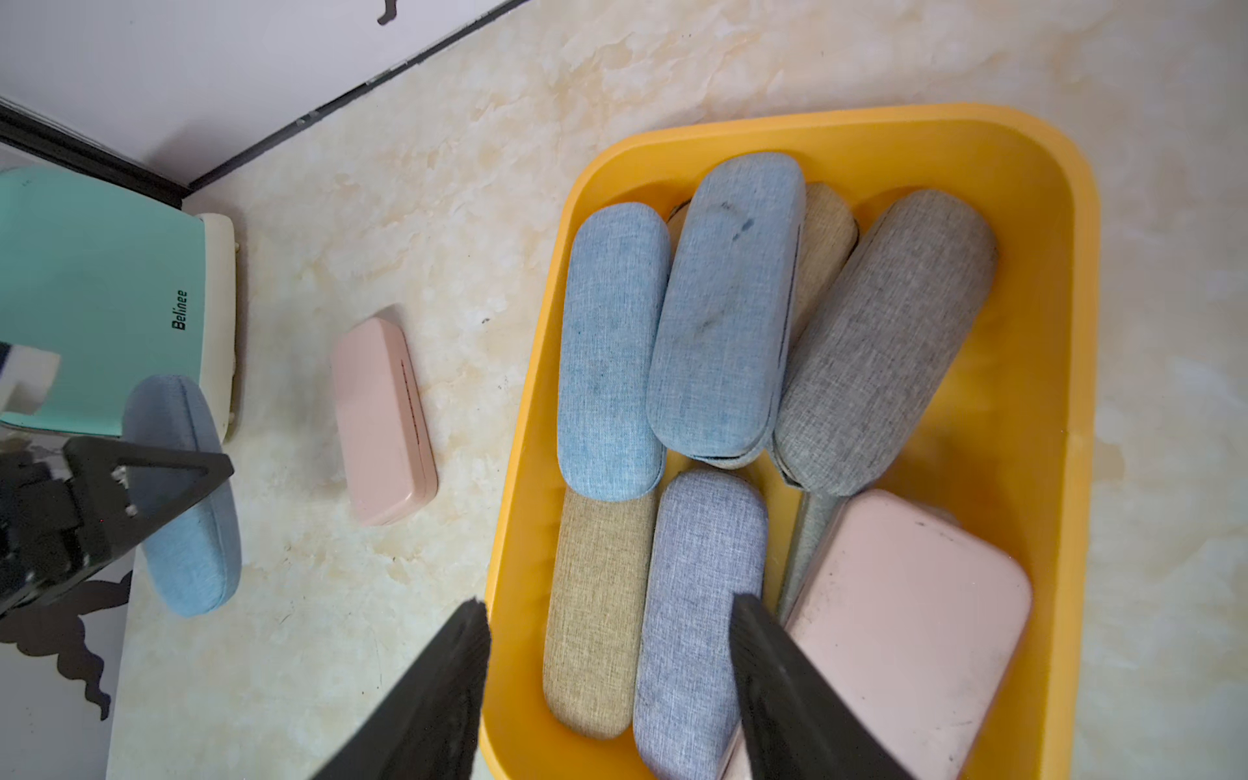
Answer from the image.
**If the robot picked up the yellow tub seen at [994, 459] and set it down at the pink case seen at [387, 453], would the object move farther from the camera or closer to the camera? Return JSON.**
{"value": "farther"}

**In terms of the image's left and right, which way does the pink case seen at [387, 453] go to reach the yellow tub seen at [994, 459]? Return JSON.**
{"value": "right"}

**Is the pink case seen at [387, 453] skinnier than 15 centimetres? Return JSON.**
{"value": true}

